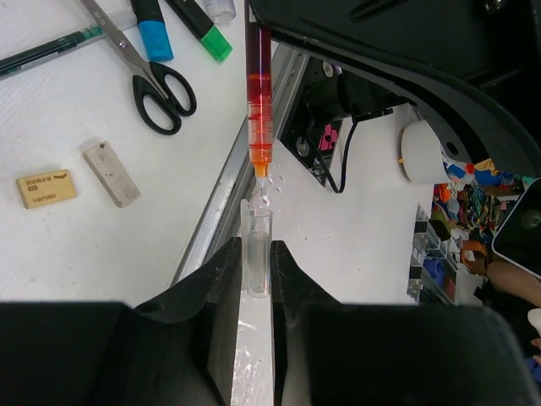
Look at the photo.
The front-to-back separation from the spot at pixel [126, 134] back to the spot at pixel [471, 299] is 23.8 in.
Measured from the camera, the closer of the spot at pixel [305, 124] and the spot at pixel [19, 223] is the spot at pixel [19, 223].
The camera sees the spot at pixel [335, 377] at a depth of 1.2 in.
